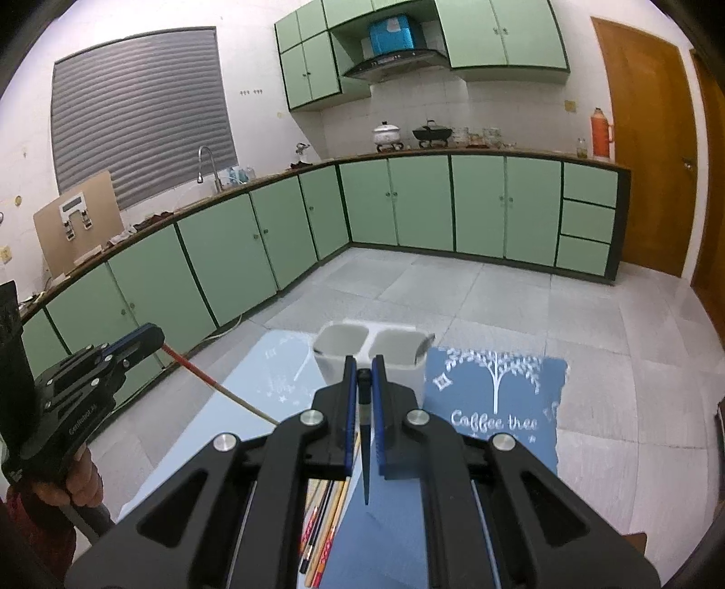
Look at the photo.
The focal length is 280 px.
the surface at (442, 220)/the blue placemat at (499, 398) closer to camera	The blue placemat at (499, 398).
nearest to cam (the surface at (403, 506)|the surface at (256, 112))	The surface at (403, 506).
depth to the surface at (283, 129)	7.0 feet.
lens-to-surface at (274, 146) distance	7.0 feet.
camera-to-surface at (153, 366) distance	3.9 feet.
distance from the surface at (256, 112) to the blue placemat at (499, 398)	8.4 feet.
